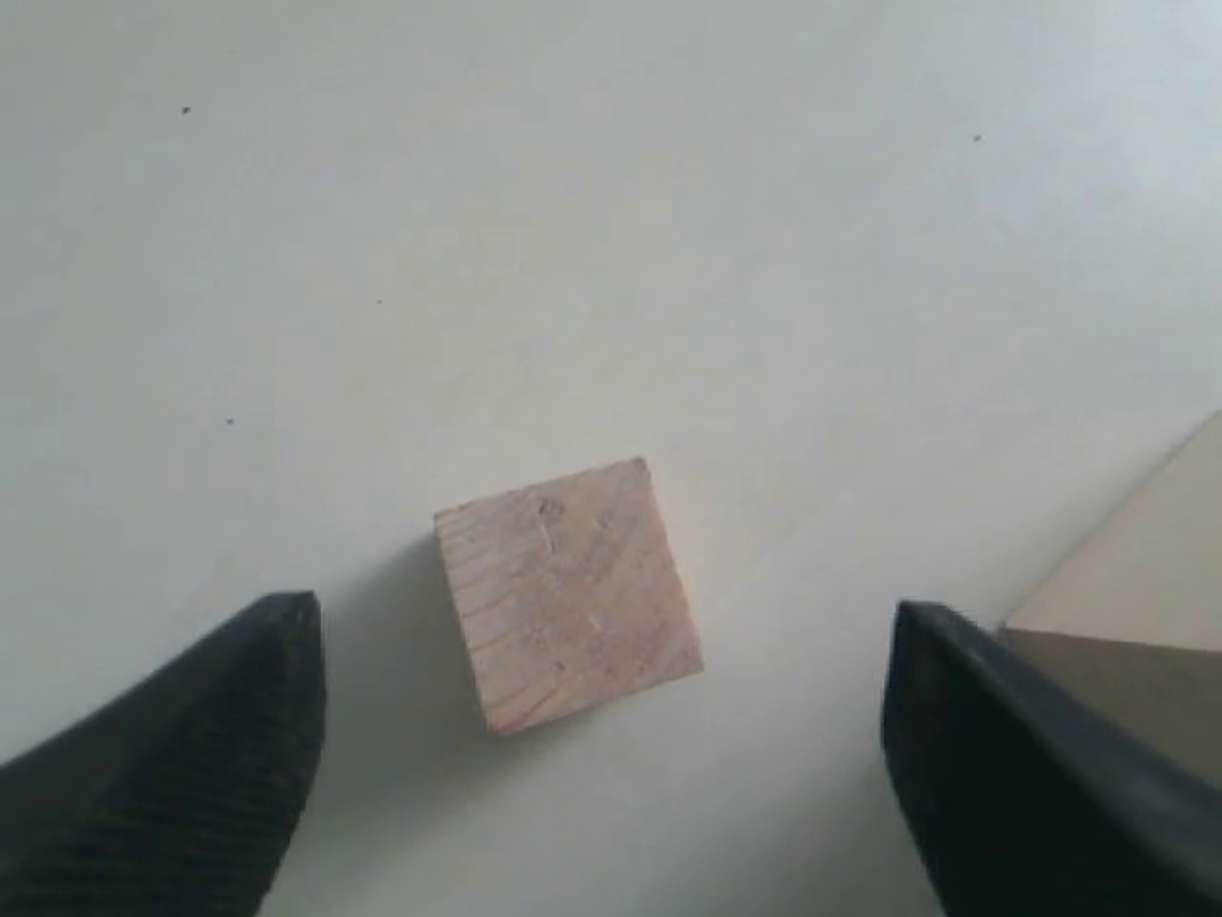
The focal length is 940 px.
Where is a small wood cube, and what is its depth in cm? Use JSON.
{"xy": [569, 602], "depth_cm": 15.5}
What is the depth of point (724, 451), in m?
0.205
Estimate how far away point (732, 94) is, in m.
0.220
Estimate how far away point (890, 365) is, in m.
0.214
